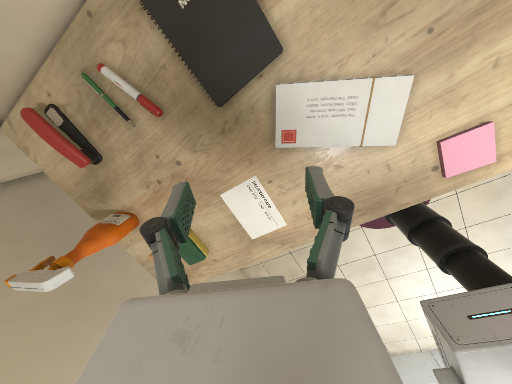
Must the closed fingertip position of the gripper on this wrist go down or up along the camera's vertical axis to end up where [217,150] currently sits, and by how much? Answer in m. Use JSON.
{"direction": "up", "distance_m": 0.089}

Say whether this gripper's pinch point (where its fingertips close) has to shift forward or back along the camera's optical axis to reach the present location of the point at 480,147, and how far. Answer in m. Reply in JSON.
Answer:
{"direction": "forward", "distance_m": 0.165}

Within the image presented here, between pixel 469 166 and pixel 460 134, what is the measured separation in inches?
2.66

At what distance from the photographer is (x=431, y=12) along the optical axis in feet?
0.884

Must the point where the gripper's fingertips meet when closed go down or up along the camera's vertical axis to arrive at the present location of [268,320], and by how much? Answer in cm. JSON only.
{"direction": "down", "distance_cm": 3.7}

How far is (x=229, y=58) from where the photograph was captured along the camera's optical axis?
318mm

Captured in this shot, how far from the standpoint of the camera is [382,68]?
0.305 m

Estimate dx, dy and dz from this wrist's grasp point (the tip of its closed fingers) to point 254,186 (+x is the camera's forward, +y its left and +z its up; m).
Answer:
(0.268, -0.003, 0.011)

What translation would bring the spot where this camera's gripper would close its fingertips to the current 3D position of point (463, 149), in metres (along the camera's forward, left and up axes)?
(0.170, -0.378, 0.074)

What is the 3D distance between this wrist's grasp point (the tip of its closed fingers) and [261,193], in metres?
0.274

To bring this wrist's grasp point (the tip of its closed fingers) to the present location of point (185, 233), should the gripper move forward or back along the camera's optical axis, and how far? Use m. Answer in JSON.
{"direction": "back", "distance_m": 0.027}

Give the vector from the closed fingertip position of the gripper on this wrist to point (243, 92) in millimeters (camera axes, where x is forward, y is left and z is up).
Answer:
(190, 17, 187)

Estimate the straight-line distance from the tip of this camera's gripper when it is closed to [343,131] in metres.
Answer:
0.272

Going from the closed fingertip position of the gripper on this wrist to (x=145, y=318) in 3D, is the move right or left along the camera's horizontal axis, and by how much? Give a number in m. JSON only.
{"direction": "left", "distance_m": 0.026}

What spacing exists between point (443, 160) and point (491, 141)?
0.230 ft

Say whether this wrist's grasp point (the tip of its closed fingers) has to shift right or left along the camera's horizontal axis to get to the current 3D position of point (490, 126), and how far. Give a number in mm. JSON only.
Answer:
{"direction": "right", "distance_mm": 401}

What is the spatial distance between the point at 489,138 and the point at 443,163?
0.070 meters

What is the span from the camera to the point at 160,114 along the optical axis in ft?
1.241

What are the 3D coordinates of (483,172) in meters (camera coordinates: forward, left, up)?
(0.349, -0.432, 0.037)

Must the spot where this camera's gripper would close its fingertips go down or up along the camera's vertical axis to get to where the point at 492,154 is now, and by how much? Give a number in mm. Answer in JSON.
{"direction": "up", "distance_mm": 65}
